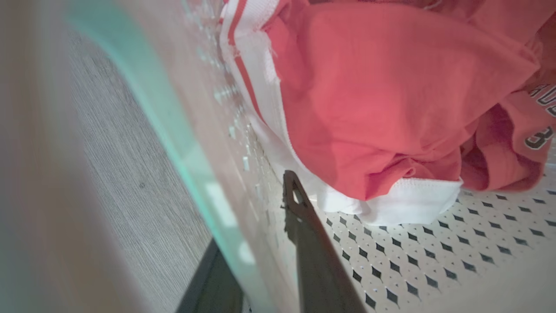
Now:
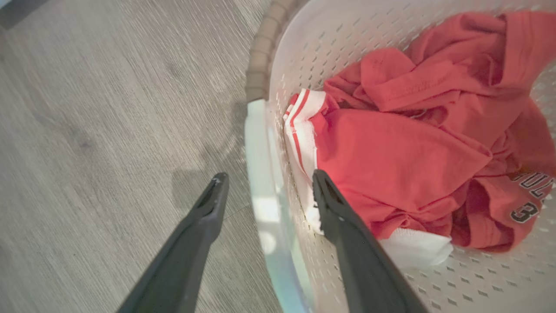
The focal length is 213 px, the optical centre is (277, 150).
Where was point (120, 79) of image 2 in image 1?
out of view
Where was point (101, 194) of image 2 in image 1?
[111, 62]
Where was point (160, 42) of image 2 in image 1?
out of view
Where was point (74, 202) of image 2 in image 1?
[86, 66]
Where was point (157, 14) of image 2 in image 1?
out of view
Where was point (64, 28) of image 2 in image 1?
out of view
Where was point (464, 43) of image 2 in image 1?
out of view
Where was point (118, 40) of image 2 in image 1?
out of view
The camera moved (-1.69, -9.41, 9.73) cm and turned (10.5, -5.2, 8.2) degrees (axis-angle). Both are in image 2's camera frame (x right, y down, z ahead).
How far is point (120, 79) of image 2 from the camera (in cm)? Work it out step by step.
Match in image 1: out of view, so can't triangulate
Depth by eye ≈ 25.3 cm
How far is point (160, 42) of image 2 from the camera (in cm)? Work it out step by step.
Match in image 1: out of view, so can't triangulate
Depth by eye ≈ 25.2 cm
